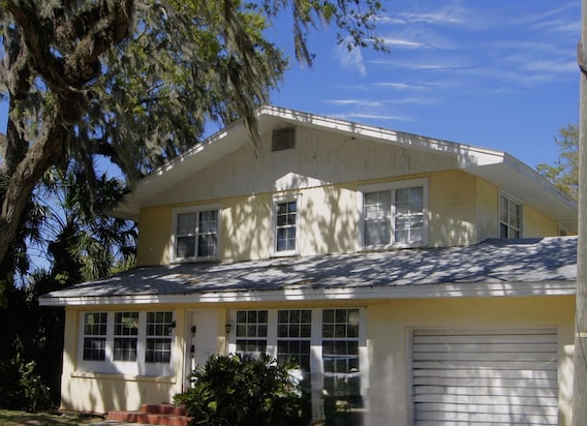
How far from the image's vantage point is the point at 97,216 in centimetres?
2031

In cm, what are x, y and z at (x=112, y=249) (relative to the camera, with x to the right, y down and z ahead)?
(-500, 101, 2084)

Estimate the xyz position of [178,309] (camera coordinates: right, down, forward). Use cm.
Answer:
(-259, 217, 1690)

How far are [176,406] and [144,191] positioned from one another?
6350 millimetres

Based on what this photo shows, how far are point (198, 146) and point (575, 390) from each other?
11796 mm

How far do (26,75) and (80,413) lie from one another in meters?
7.97

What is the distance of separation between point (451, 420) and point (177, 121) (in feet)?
45.3

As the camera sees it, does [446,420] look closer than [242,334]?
Yes

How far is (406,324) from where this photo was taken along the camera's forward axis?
1381 centimetres

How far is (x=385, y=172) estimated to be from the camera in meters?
16.3

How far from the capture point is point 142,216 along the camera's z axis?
20.5 meters

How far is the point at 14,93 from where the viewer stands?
1755cm

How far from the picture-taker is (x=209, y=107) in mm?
23661

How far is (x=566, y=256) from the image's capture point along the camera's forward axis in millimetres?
13244

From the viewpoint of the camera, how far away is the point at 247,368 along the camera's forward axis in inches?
520

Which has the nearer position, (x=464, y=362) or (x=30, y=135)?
(x=464, y=362)

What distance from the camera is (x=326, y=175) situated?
17.2 m

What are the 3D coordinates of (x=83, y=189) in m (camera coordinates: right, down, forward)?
(-5.46, -0.60, 19.63)

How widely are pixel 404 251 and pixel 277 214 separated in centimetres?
360

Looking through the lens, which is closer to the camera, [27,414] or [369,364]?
[369,364]

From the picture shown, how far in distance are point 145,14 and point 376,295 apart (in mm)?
7887
